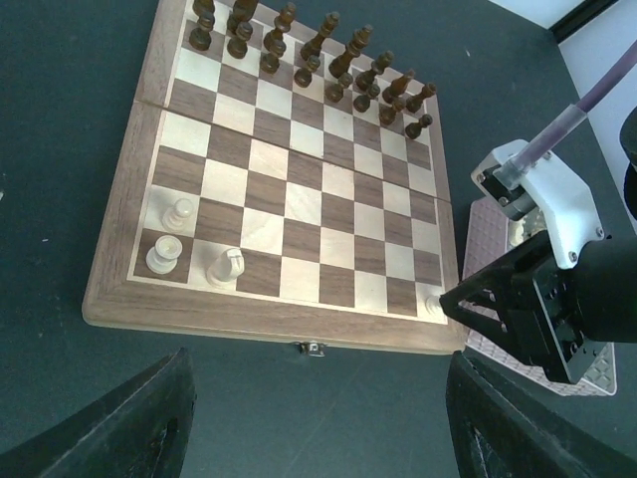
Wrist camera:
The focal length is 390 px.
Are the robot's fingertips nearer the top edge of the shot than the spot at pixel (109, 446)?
Yes
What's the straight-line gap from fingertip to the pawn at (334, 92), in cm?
Roughly 29.6 centimeters
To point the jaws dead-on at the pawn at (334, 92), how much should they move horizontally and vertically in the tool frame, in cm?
Right by 0.8 centimeters / up by 4.2 centimeters
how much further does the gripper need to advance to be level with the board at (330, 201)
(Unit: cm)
Roughly 22.2 centimeters
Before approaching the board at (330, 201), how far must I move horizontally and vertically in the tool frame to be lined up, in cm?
Right by 0.5 centimeters / down by 3.4 centimeters
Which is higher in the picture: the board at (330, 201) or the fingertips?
The board at (330, 201)
